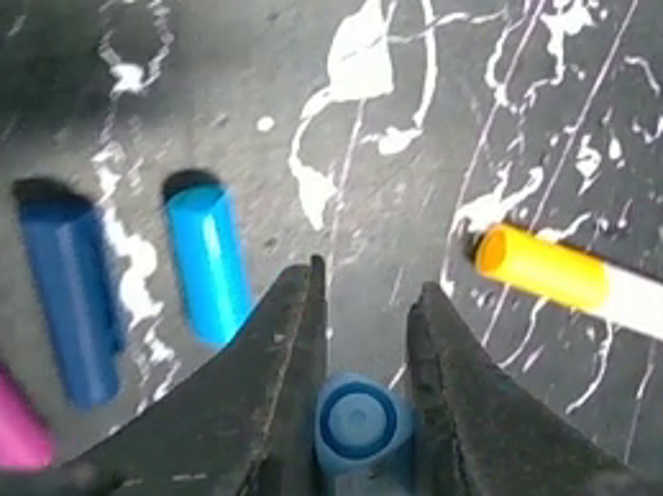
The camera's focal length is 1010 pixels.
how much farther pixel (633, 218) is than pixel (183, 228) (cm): 4.2
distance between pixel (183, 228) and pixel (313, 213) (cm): 2.9
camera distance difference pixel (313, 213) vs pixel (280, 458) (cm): 12.6
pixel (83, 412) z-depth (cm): 21.2
